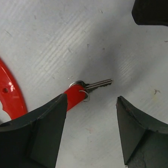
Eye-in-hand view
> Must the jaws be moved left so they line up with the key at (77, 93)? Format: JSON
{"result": true}
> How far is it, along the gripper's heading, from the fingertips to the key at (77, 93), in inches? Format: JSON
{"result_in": 0.7}
